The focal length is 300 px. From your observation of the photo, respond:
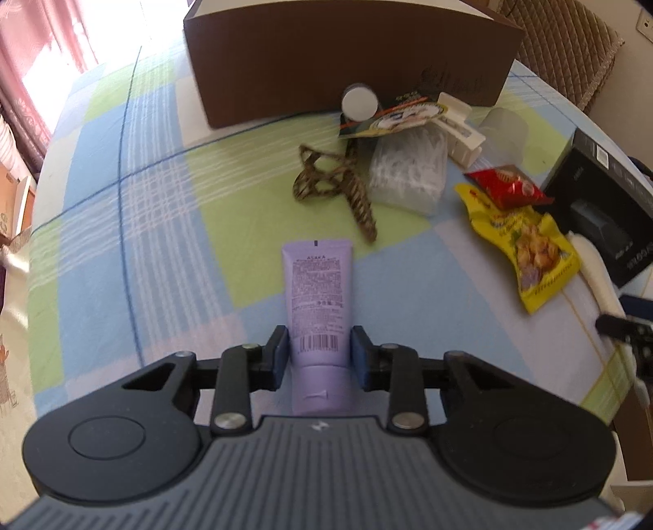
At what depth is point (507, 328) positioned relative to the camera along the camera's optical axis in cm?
16.5

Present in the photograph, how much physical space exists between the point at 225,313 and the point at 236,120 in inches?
7.47

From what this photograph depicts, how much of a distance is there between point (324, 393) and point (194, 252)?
13.4cm

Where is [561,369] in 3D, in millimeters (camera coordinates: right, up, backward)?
(162, -73, -146)

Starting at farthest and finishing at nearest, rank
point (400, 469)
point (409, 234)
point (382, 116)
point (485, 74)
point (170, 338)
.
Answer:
point (485, 74) > point (382, 116) > point (409, 234) > point (170, 338) > point (400, 469)

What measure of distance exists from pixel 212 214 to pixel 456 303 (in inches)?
7.22

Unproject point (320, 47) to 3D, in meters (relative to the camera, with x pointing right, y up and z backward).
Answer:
(0.001, 0.182, -0.215)

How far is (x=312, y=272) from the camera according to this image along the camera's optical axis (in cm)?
16.1

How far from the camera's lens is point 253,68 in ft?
0.721

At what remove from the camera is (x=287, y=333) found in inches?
5.59

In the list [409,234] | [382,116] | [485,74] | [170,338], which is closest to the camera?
[170,338]

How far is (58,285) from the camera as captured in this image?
0.186 metres

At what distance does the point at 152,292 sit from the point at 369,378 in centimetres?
16.0

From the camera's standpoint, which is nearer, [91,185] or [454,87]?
[91,185]

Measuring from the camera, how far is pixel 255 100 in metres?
0.251

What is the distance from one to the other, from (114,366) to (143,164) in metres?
0.190

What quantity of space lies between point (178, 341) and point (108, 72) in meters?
0.543

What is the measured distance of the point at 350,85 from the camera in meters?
0.256

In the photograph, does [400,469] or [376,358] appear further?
[376,358]

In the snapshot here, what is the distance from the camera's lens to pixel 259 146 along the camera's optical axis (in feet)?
0.839

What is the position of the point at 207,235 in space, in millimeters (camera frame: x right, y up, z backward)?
(-82, 18, -209)

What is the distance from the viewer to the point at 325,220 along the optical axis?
21.4cm
